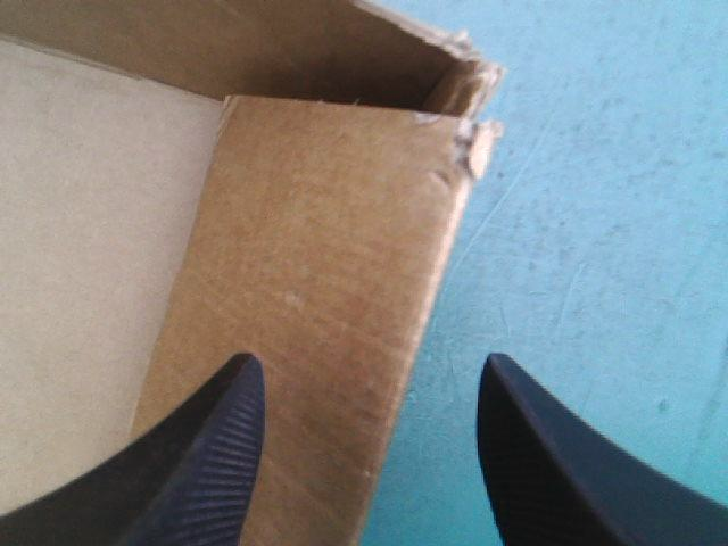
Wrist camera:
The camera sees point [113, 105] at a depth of 20.4 centimetres.
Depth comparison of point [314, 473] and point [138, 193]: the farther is point [138, 193].
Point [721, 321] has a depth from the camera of 23.1 centimetres.
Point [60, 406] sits 21.4 centimetres from the camera.
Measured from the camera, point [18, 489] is 21.5 centimetres away.
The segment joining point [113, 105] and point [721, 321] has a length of 25.1 centimetres.
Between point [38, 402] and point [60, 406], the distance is 0.8 centimetres.
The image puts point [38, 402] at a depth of 21.3 centimetres.
